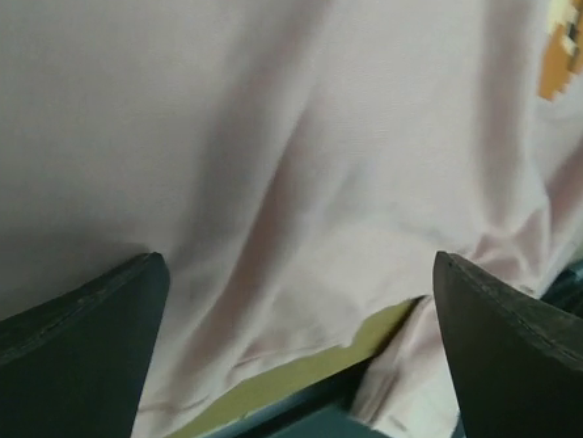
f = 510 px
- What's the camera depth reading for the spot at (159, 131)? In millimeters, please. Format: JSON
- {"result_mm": 136}
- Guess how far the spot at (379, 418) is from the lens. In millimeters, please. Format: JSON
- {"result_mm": 271}
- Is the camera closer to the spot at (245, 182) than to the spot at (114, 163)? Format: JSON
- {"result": false}
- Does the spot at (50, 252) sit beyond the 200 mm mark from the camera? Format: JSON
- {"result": false}
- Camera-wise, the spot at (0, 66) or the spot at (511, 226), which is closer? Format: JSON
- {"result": "spot at (0, 66)"}
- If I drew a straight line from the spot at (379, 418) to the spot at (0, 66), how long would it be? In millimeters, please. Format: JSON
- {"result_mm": 238}
